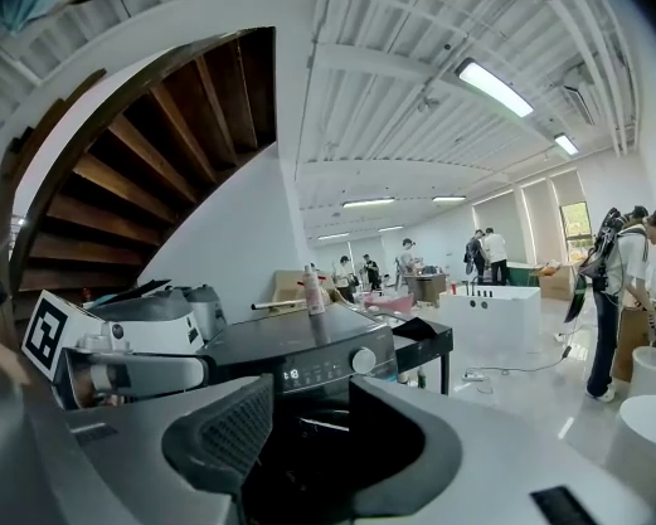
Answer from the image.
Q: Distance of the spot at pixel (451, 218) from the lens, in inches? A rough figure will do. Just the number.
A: 195
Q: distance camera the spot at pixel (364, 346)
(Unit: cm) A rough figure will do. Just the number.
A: 45
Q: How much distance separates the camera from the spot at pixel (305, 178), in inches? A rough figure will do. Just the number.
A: 113
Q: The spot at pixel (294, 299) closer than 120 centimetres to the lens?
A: No.
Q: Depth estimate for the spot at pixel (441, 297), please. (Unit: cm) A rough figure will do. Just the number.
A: 308
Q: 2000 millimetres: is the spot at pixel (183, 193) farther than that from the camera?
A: No.
